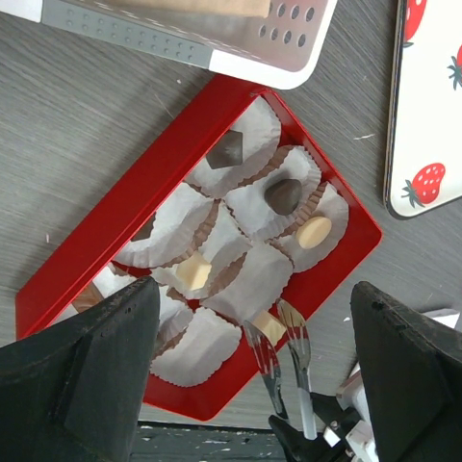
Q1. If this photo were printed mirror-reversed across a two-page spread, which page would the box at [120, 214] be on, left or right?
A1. right

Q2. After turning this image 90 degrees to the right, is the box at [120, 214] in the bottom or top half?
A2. top

